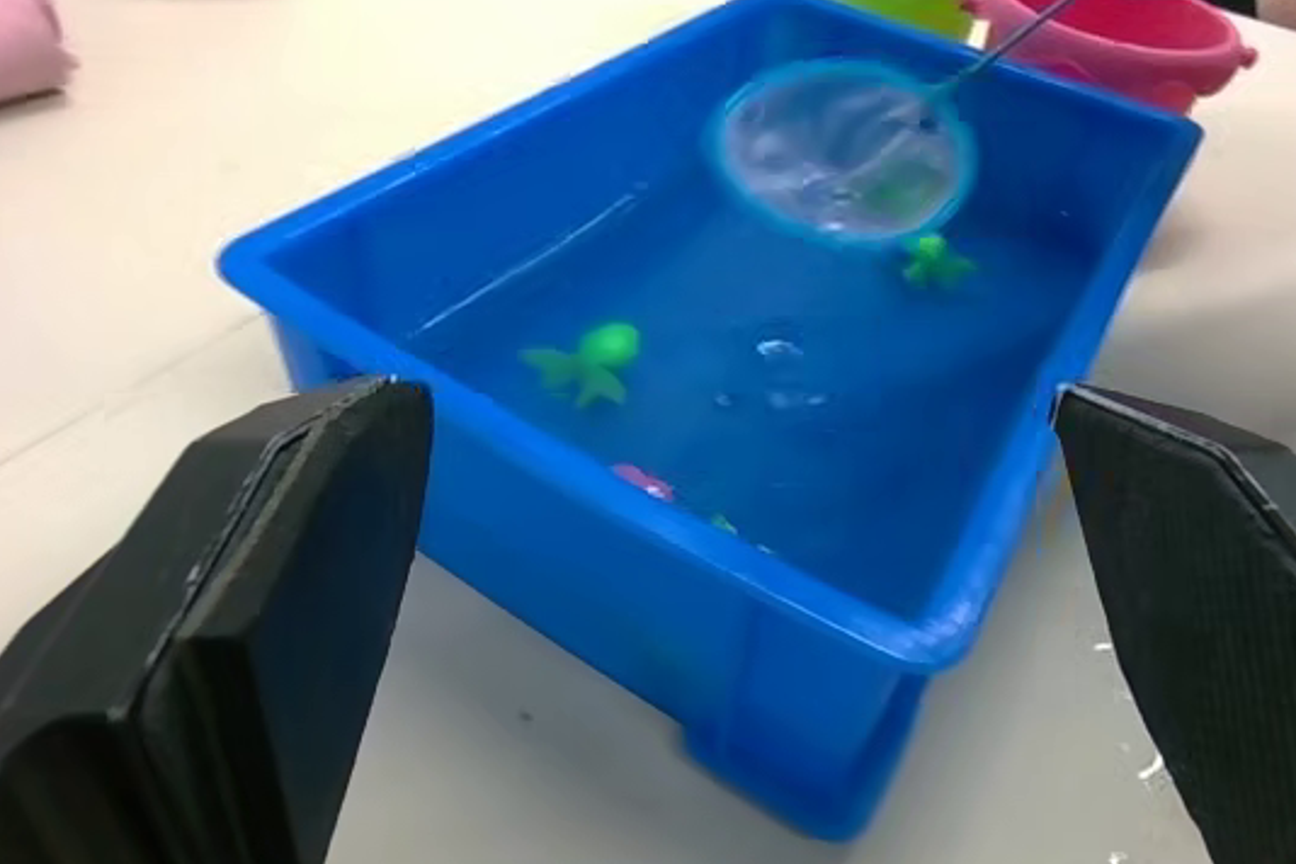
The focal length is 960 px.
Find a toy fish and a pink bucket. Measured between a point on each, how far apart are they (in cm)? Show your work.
Toy fish: pixel (610, 348), depth ≈ 30.0 cm
Pink bucket: pixel (1197, 57), depth ≈ 36.7 cm
Gap in the image plane ≈ 24.7 cm
Depth gap = 36.7 - 30.0 = 6.7 cm
Distance = sqrt(gap in the image plane^2 + depth gap^2) = sqrt(24.7^2 + 6.7^2) = 25.6 cm
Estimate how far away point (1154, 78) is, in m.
0.38
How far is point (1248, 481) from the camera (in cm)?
7.0
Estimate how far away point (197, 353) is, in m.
0.31
